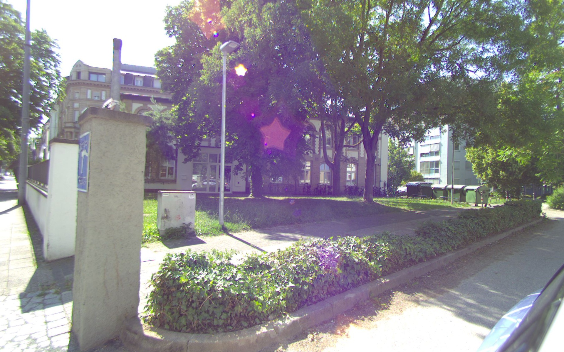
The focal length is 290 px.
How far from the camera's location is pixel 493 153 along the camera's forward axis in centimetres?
3414

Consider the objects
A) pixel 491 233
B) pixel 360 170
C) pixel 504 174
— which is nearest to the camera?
pixel 491 233

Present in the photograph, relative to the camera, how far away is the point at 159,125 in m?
17.7

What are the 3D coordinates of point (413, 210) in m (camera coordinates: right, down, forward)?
(6.35, 1.69, 13.67)

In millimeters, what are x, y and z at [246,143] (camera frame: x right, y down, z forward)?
(-1426, -1289, 13190)

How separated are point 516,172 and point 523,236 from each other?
31.5m

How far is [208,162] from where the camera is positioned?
2407 centimetres

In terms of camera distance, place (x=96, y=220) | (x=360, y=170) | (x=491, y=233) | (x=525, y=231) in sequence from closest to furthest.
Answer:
(x=96, y=220) < (x=491, y=233) < (x=525, y=231) < (x=360, y=170)

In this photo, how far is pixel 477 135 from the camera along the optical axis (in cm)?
1046

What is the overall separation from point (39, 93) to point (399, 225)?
87.5 ft

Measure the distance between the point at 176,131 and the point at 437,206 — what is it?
16.1m

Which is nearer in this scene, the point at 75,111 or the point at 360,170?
the point at 360,170

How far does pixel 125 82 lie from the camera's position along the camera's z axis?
2759 millimetres

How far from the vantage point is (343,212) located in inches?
443

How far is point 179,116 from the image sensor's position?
18442mm

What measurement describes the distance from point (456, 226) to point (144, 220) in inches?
310

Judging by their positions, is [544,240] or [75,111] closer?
[544,240]

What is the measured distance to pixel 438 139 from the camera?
5259 centimetres

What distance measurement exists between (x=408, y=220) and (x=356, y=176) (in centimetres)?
2064

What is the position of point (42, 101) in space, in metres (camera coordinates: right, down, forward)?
(-18.34, -5.35, 22.65)

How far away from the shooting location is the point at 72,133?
4627cm

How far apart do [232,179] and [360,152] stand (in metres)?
13.5

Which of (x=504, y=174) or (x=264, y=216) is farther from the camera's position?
(x=504, y=174)
